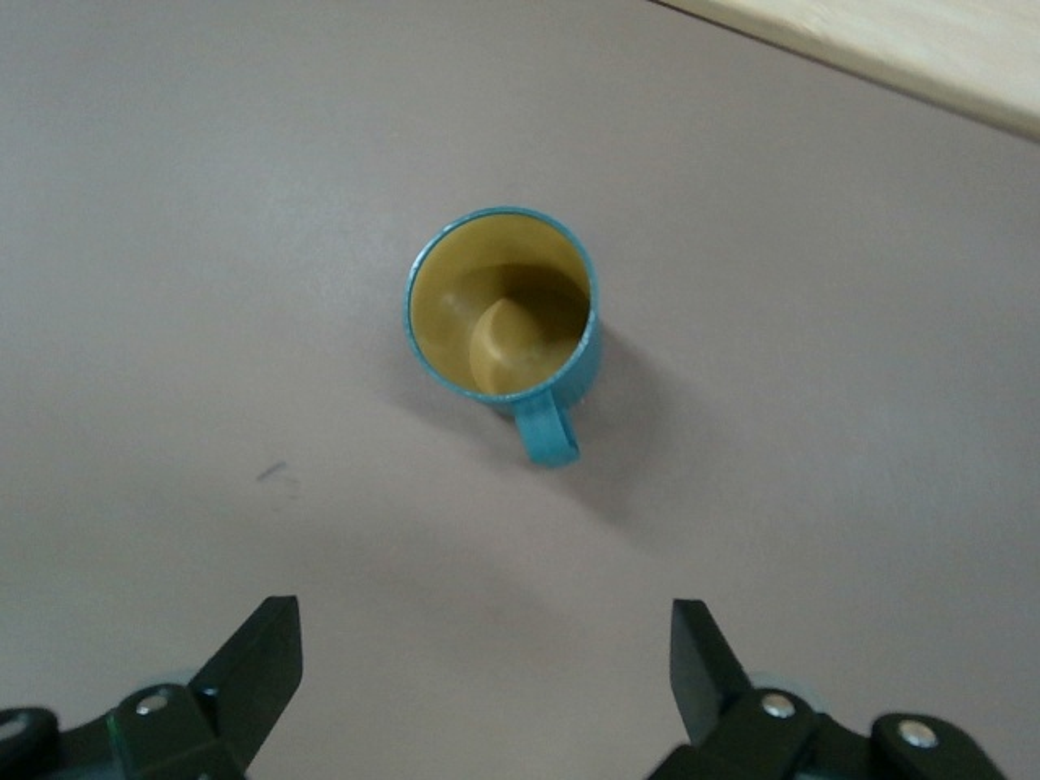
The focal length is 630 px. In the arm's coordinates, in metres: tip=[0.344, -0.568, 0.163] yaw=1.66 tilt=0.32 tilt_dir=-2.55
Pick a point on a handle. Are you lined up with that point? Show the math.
Handle: at (543, 423)
Going straight down, the gripper lands at: (558, 575)
Offset right in the picture ≈ 0.005 m (measured parallel to the ground, though from here the point appears left of the landing spot)
Offset up in the picture ≈ 0.069 m
Picture right, in the arm's axes = (cos(yaw), sin(yaw)) = (cos(1.66), sin(1.66)) = (-0.089, 0.996)
Picture up, in the arm's axes = (-sin(yaw), cos(yaw)) = (-0.996, -0.089)
Move = offset right × picture right + offset up × picture up = 0.005 × (-0.089, 0.996) + 0.069 × (-0.996, -0.089) = (-0.069, -0.001) m
Goal = tip + move = (0.344, -0.568) + (-0.069, -0.001) = (0.275, -0.569) m
Length of the move = √((-0.069)² + (-0.001)²) = 0.069 m
Lined up (within 0.02 m)? 0.069 ≥ 0.02, so no
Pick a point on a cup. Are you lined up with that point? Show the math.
Cup: at (499, 296)
Going straight down, the gripper lands at: (558, 575)
Offset right in the picture ≈ -0.027 m
Offset up in the picture ≈ 0.153 m
Picture right, in the arm's axes = (cos(yaw), sin(yaw)) = (cos(1.66), sin(1.66)) = (-0.089, 0.996)
Picture up, in the arm's axes = (-sin(yaw), cos(yaw)) = (-0.996, -0.089)
Move = offset right × picture right + offset up × picture up = -0.027 × (-0.089, 0.996) + 0.153 × (-0.996, -0.089) = (-0.150, -0.041) m
Goal = tip + move = (0.344, -0.568) + (-0.150, -0.041) = (0.194, -0.609) m
Length of the move = √((-0.150)² + (-0.041)²) = 0.156 m
Lined up (within 0.02 m)? 0.156 ≥ 0.02, so no
